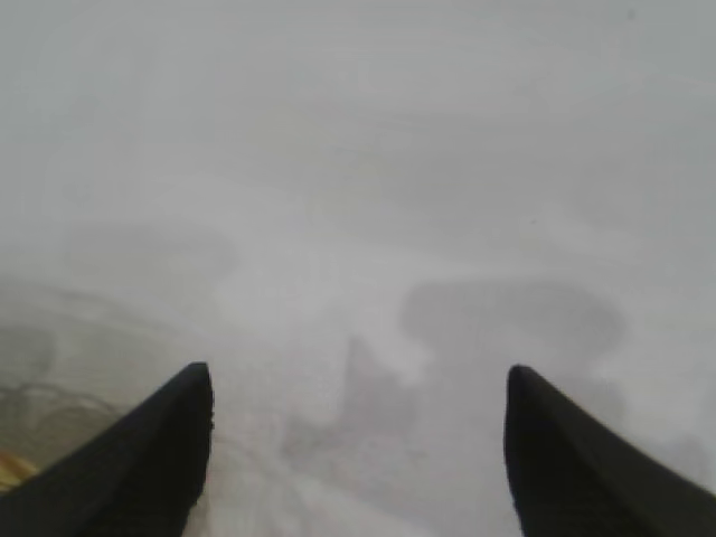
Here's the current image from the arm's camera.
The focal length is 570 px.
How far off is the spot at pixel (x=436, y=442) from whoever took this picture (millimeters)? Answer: 255
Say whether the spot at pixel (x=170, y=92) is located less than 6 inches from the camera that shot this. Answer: No
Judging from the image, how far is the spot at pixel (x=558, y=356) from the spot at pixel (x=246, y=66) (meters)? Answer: 0.227
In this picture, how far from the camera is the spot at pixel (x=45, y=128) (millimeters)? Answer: 357
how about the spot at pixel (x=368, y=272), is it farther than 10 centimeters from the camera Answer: Yes
